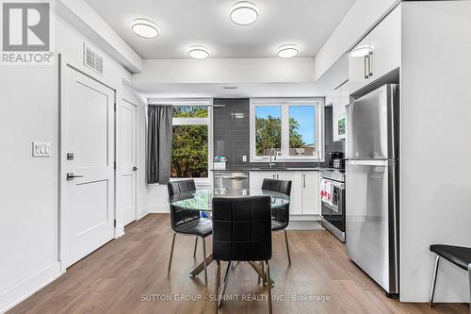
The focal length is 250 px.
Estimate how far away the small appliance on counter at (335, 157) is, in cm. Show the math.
Edge pixels: (328, 157), (344, 157)
Actual size ≈ 28.4 cm
Size in pixels = 344 - 328 = 16 px
Distance from the camera = focal length * actual size / size in pixels = 250 * 28.4 / 16 = 443.8 cm
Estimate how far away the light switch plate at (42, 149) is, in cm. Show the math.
Edge pixels: (31, 149), (50, 149)
Actual size ≈ 16.5 cm
Size in pixels = 50 - 31 = 19 px
Distance from the camera = focal length * actual size / size in pixels = 250 * 16.5 / 19 = 217.1 cm
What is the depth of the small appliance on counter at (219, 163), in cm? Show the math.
Edge pixels: (213, 162), (226, 162)
Actual size ≈ 26.6 cm
Size in pixels = 226 - 213 = 13 px
Distance from the camera = focal length * actual size / size in pixels = 250 * 26.6 / 13 = 511.5 cm
